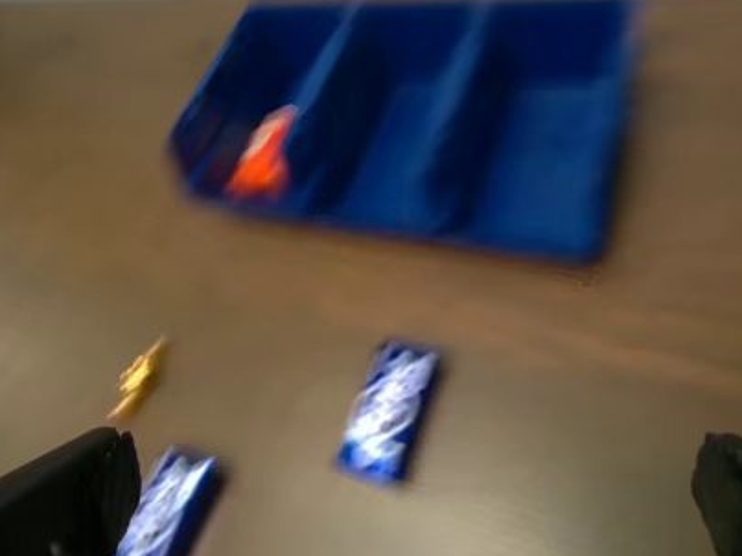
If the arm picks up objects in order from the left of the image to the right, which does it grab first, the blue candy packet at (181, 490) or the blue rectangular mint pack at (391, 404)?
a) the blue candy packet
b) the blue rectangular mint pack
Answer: a) the blue candy packet
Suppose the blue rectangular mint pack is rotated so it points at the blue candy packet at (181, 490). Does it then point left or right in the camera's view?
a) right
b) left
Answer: b) left
